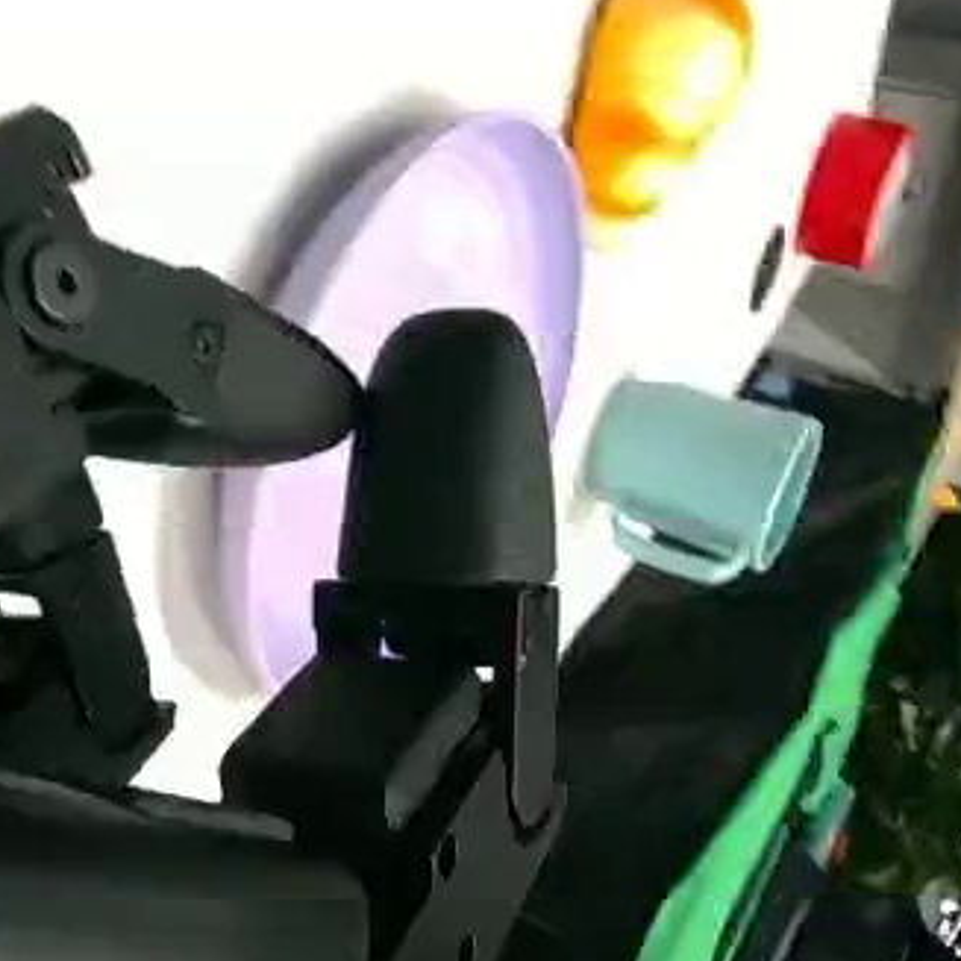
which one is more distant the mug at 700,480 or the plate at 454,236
the mug
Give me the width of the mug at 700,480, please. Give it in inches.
about 4.5 inches
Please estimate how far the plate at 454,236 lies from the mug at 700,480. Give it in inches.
about 8.9 inches
